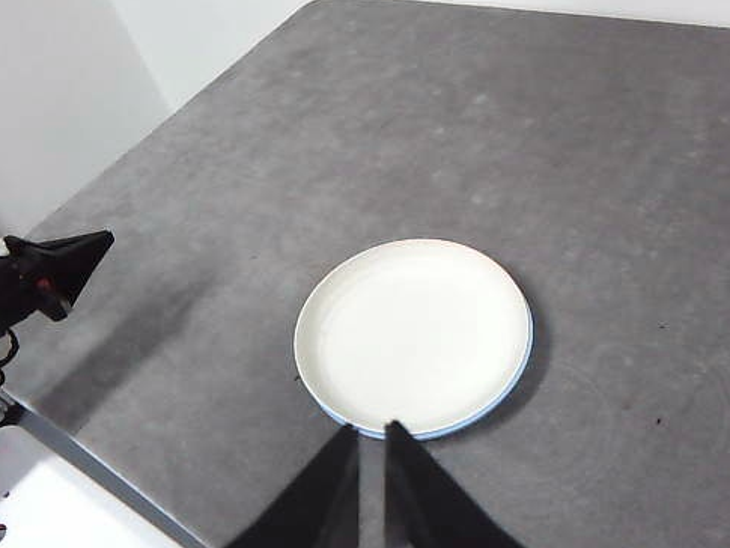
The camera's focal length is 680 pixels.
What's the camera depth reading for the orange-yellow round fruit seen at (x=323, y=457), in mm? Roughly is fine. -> Not in frame.
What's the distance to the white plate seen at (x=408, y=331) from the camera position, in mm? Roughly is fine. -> 599 millimeters.
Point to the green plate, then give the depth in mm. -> Can't see any green plate.
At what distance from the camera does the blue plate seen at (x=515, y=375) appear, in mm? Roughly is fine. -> 533 millimeters.
